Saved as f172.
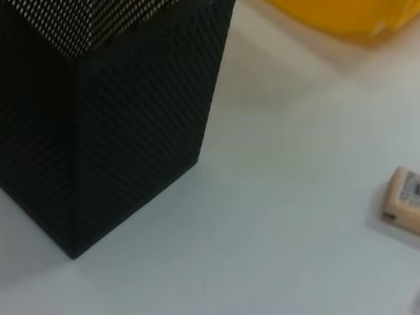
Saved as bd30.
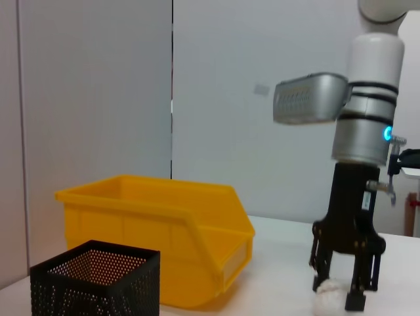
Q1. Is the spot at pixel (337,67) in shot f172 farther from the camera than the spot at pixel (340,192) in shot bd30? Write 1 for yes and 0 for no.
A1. 0

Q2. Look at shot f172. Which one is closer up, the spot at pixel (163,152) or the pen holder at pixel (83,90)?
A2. pen holder at pixel (83,90)

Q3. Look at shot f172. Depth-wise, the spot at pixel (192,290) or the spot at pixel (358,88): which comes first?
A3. spot at pixel (192,290)

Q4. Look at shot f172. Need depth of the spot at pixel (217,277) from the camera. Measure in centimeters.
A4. 27.4

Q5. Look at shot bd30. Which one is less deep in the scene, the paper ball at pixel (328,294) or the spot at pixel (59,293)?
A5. spot at pixel (59,293)

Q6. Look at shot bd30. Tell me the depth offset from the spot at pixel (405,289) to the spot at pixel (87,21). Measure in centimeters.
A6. 10.1

